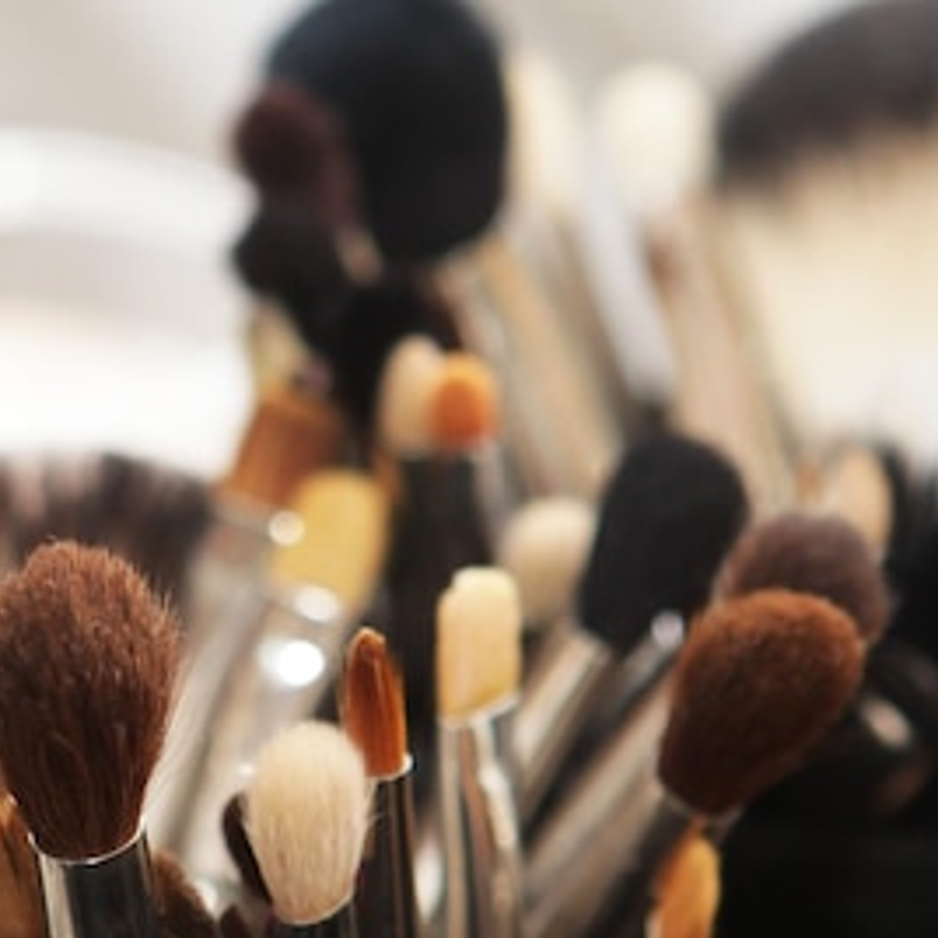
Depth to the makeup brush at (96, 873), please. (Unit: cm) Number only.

40.3

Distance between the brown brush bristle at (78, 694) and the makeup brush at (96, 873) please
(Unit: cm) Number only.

2.3

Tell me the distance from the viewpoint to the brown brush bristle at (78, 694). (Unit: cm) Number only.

38.7

